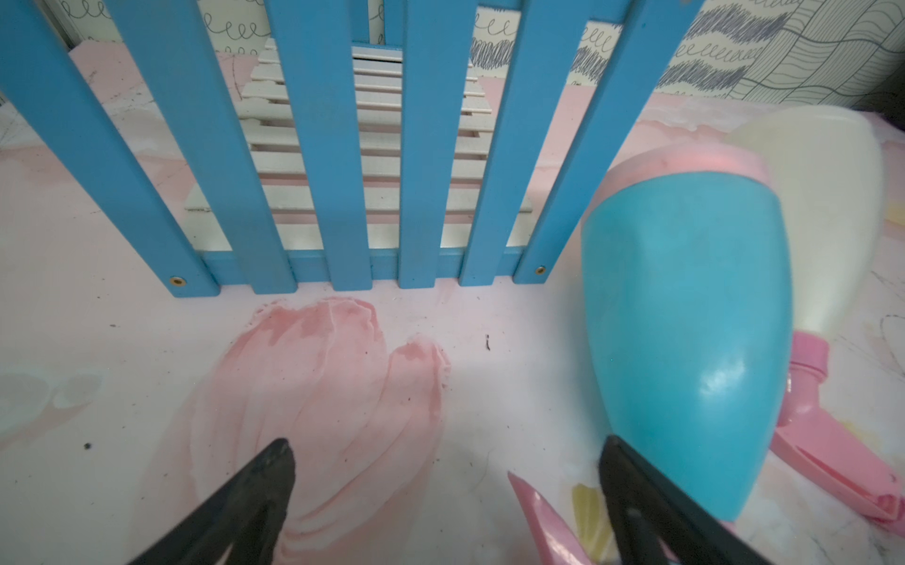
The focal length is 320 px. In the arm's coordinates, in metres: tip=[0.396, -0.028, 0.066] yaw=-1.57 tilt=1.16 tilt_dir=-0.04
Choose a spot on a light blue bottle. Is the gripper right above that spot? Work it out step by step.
Light blue bottle: pixel (686, 269)
Spot straight below the gripper: (435, 483)
Error right in the picture ≈ 0.087 m
Error up in the picture ≈ 0.055 m
Picture right, in the arm's axes = (cos(yaw), sin(yaw)) = (cos(-1.57), sin(-1.57)) = (0.001, -1.000)
Picture up, in the arm's axes = (-sin(yaw), cos(yaw)) = (1.000, 0.001)
Move = error right * picture right + error up * picture up = 0.087 * (0.001, -1.000) + 0.055 * (1.000, 0.001) = (0.055, -0.087) m
New position = tip + move = (0.396, -0.028) + (0.055, -0.087) = (0.451, -0.115) m
Length of the move = sqrt(0.055^2 + (-0.087)^2) = 0.103 m
Lined up (within 0.02 m)? 0.103 >= 0.02, so no
